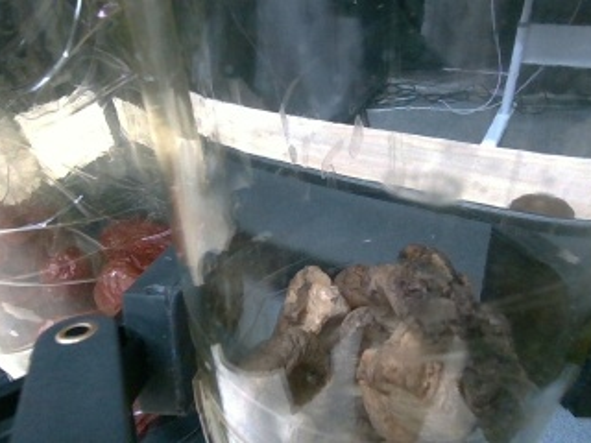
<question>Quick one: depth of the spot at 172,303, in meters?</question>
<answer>0.071</answer>
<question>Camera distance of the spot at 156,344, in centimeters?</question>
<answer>7.2</answer>
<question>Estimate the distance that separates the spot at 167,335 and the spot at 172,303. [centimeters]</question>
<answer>0.6</answer>
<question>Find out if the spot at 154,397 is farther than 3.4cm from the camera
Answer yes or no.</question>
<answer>Yes.</answer>
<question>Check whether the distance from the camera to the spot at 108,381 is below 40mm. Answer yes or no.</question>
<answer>No.</answer>
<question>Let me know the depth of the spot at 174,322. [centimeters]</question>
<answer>7.1</answer>
